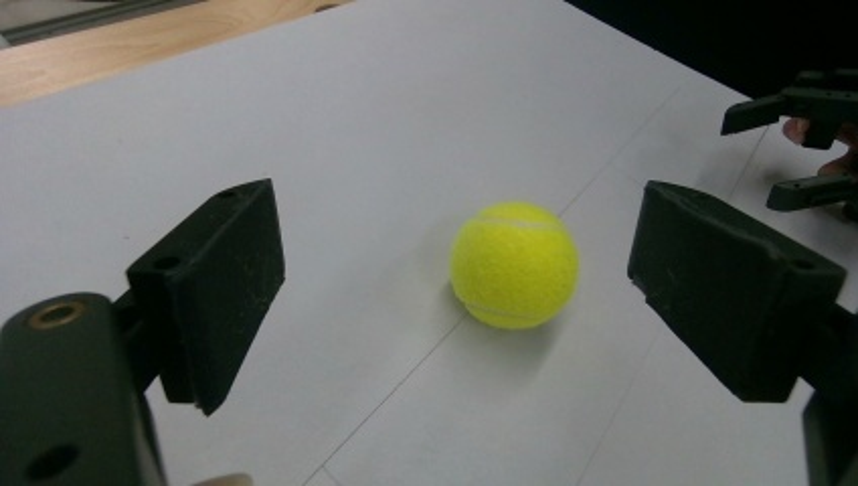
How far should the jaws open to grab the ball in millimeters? About 63mm, judging by the image.
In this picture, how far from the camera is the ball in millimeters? Roughly 204mm from the viewpoint.
